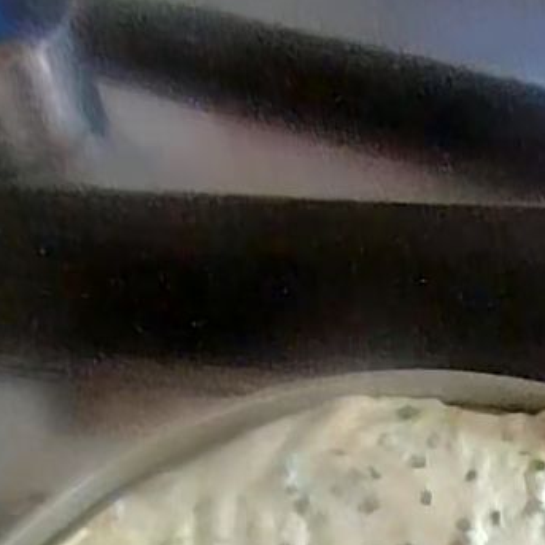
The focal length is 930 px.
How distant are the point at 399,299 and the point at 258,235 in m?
0.12

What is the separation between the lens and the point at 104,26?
2.389ft

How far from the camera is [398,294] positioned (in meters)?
0.67

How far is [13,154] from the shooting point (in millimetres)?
686

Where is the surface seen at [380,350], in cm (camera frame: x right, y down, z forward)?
(8.5, 6.1, 72.1)

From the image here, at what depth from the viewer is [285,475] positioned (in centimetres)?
55.7

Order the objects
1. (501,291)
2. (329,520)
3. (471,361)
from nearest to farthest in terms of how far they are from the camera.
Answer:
(329,520) → (501,291) → (471,361)

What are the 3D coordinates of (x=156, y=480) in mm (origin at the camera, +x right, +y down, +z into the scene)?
(-71, 128, 569)

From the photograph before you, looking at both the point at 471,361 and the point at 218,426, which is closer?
the point at 218,426

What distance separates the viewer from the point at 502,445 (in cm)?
55.1

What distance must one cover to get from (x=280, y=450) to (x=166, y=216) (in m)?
0.19

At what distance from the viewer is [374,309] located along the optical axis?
2.259ft

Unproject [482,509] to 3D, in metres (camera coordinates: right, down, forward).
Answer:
(0.122, 0.138, 0.523)

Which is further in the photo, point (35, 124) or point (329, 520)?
point (35, 124)

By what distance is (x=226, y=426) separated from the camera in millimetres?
578

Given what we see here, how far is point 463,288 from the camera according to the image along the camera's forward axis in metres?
0.66

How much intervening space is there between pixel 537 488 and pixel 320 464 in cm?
13.2

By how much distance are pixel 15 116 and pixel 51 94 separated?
0.03 meters

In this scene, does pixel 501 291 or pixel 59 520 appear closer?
pixel 59 520

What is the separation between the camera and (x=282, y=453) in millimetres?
568

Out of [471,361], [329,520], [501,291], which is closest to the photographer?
[329,520]

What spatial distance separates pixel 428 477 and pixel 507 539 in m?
0.06

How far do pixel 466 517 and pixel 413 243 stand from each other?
0.632ft
